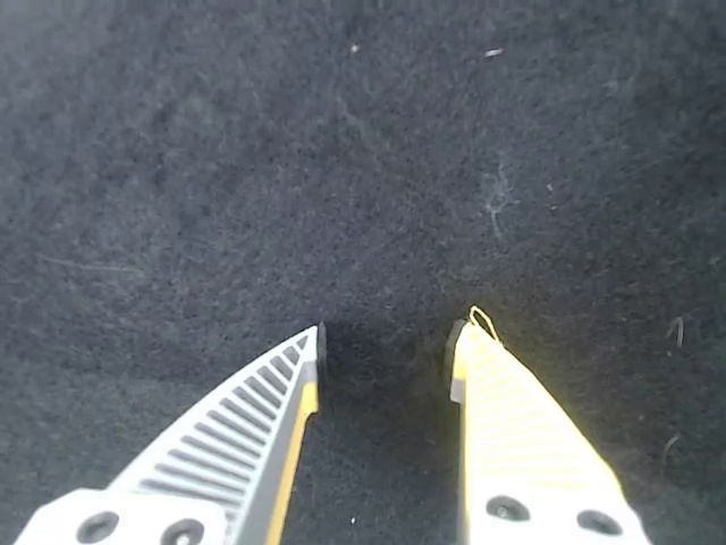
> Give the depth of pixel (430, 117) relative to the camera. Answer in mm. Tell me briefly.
The range from the camera to pixel (430, 117) is 104 mm.
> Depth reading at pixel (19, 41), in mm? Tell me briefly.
Pixel (19, 41) lies at roughly 104 mm from the camera.
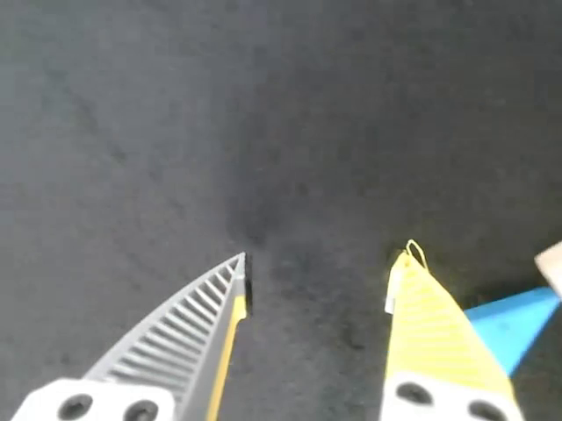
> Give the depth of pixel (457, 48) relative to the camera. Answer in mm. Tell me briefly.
The range from the camera to pixel (457, 48) is 106 mm.
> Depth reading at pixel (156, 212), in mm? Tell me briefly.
Pixel (156, 212) lies at roughly 130 mm from the camera.
